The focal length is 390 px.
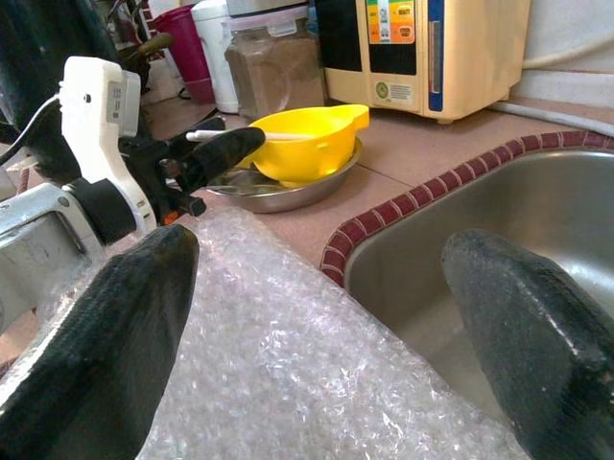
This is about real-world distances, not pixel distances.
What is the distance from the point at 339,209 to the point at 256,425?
21.3 cm

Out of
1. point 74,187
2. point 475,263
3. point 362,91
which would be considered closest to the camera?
point 475,263

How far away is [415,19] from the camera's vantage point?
389mm

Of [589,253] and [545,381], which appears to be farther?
[589,253]

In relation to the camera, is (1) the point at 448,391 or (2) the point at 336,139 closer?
(1) the point at 448,391

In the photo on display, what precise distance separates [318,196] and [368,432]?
22.8cm

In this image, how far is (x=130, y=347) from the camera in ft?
0.204

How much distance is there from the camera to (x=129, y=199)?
238 millimetres

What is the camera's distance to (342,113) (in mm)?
392

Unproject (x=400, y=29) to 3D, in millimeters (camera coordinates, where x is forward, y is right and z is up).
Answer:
(408, 101, 207)

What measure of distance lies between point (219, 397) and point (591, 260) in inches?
16.20

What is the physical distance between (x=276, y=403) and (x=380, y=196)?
0.740 feet

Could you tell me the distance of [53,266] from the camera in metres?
0.217

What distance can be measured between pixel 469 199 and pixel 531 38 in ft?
0.803

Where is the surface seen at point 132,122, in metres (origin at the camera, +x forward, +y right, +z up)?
(0.248, -0.112, 0.065)

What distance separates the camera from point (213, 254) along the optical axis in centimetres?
24.3

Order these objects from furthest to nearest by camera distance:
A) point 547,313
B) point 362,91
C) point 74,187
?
1. point 362,91
2. point 74,187
3. point 547,313

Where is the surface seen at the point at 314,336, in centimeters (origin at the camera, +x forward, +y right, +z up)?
(17.3, 0.4, -5.1)

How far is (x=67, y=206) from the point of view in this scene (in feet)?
0.721

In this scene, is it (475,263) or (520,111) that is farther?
(520,111)

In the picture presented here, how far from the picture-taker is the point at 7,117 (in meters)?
0.443

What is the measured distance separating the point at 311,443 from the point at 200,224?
175mm

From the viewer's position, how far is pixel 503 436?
0.128 meters
